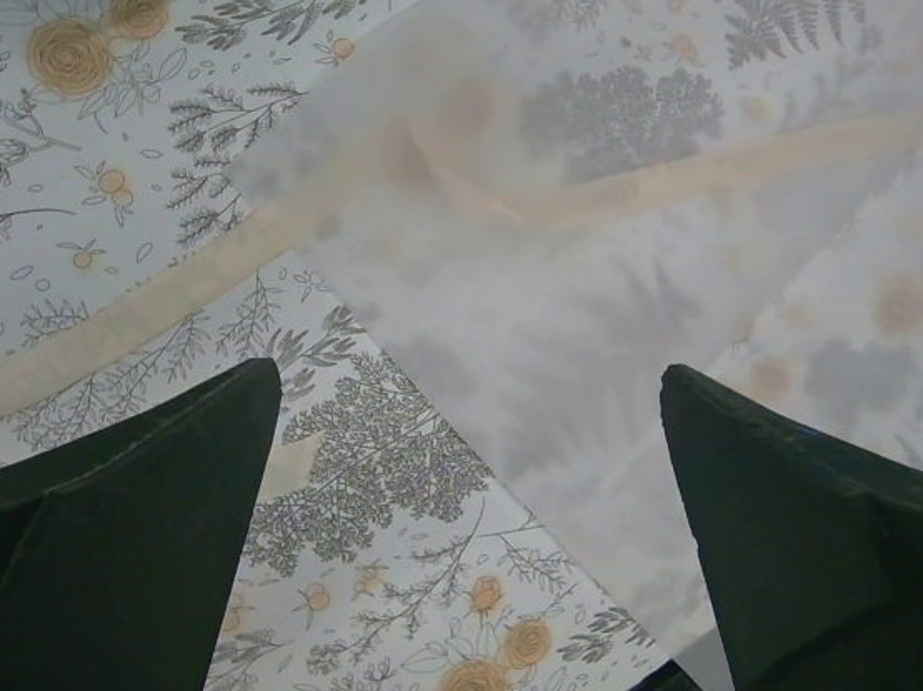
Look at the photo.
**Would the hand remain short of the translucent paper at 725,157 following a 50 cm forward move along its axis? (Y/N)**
N

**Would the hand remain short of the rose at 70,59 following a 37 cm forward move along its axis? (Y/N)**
N

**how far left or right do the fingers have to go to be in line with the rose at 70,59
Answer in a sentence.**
Measured left/right from the fingertips, the rose at 70,59 sits 20.4 cm to the left.

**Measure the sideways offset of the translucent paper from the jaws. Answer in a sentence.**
Compared with the fingertips, the translucent paper sits off to the side by 15.4 cm to the right.

